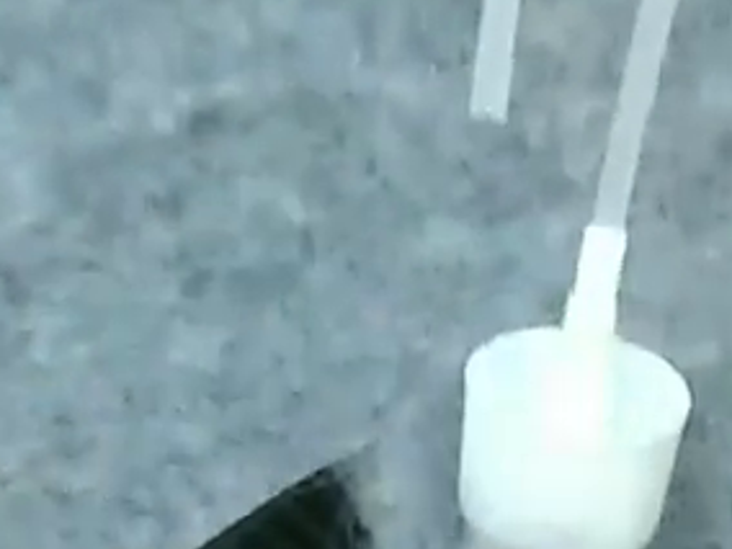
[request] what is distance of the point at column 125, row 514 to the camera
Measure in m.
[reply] Approximately 0.144 m.
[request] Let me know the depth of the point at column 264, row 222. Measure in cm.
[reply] 12.7 cm from the camera.
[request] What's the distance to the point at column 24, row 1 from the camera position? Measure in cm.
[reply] The depth is 12.1 cm.
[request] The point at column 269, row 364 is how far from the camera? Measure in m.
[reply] It's 0.133 m away.
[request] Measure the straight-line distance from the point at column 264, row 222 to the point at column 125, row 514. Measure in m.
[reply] About 0.043 m apart.
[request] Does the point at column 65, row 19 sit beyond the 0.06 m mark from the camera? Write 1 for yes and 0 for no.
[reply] 1
